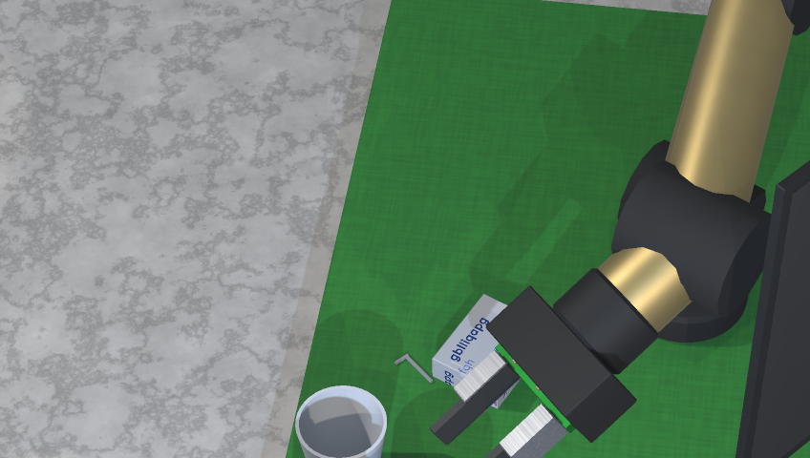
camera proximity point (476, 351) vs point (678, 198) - point (678, 198)
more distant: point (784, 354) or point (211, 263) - point (211, 263)
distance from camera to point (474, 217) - 2.10 metres
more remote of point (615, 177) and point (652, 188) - point (615, 177)
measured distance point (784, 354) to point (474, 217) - 0.51 metres
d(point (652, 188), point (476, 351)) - 0.31 metres
